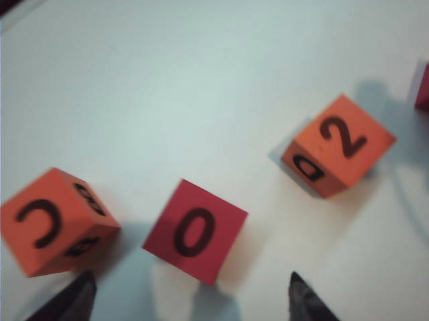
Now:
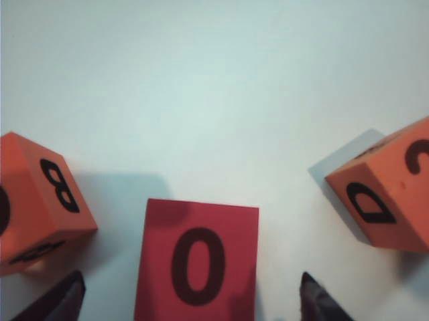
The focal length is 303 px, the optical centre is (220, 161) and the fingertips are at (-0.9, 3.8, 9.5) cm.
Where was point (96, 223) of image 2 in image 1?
[119, 224]
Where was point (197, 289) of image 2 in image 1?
[189, 246]
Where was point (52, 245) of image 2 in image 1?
[91, 241]
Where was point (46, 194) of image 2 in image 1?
[83, 203]
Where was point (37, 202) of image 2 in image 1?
[78, 208]
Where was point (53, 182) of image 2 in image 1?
[85, 196]
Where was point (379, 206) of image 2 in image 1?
[312, 166]
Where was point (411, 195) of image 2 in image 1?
[327, 154]
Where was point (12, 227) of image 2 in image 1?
[64, 227]
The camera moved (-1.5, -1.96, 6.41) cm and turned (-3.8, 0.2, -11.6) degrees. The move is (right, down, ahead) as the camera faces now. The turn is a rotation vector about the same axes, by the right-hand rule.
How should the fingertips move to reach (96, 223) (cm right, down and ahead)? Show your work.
Same point in image 1: (119, 224)
Lens distortion: small
With the camera's turn undone = (119, 224) rotated by (3.8, -0.2, 11.6) degrees = (110, 182)
Parallax in y = 182 − 223 = -41 px
Pixels from centre = 182 − 161 = 21 px
Depth = (focal length × move down − pixels from centre × move ahead) ÷ parallax = (303 × (-1.96) − 21 × 6.41) ÷ (-41) = (-593.88 − 134.61) ÷ (-41) = -728.49 ÷ (-41) = 17.8 cm
Right of the camera = (x − centre x) × depth ÷ focal length = (96 − 220) × 17.8 ÷ 303 = -7.3 cm
Down from the camera = (y − centre y) × depth ÷ focal length = (223 − 161) × 17.8 ÷ 303 = 3.6 cm
From the fingertips = (right, down, depth) − fingertips = (-7.3, 3.6, 17.8) − (-0.9, 3.8, 9.5) = (-6.4, -0.2, 8.3) cm
If I closed now, would that point be between the fingertips? no
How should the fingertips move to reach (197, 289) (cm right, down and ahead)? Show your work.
Same point in image 1: (189, 246)
Lens distortion: small
With the camera's turn undone = (189, 246) rotated by (3.8, -0.2, 11.6) degrees = (174, 217)
Parallax in y = 217 − 289 = -72 px
Pixels from centre = 217 − 161 = 56 px
Depth = (focal length × move down − pixels from centre × move ahead) ÷ parallax = (303 × (-1.96) − 56 × 6.41) ÷ (-72) = (-593.88 − 358.96) ÷ (-72) = -952.84 ÷ (-72) = 13.2 cm
Right of the camera = (x − centre x) × depth ÷ focal length = (197 − 220) × 13.2 ÷ 303 = -1.0 cm
Down from the camera = (y − centre y) × depth ÷ focal length = (289 − 161) × 13.2 ÷ 303 = 5.6 cm
From the fingertips = (right, down, depth) − fingertips = (-1.0, 5.6, 13.2) − (-0.9, 3.8, 9.5) = (-0.1, 1.8, 3.7) cm
If I closed now, would that point be between the fingertips? no
